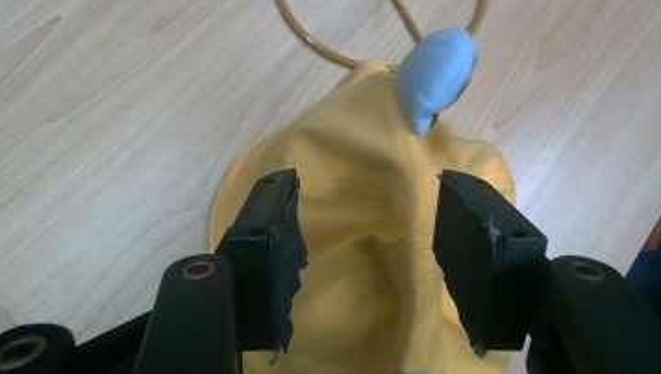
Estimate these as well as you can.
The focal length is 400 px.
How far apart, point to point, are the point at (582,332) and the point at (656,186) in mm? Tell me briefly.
roughly 298 mm
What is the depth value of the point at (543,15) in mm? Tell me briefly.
Estimated at 305 mm.
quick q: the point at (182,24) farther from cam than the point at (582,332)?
yes
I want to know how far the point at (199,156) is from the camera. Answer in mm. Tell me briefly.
259 mm.
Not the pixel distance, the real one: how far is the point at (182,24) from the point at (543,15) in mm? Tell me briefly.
It's about 267 mm.
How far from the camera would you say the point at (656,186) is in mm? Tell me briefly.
It's roughly 280 mm from the lens.
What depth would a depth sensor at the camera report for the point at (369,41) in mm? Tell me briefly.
Somewhere near 287 mm.
